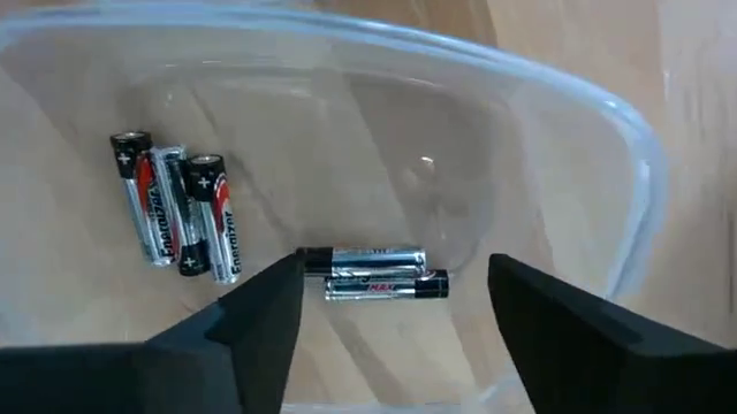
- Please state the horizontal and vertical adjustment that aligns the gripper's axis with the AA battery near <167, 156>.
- 2.8 in left / 1.2 in up
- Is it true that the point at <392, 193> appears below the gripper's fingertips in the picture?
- no
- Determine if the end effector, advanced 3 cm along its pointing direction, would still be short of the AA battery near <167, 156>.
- no
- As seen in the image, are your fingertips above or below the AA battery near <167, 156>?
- below
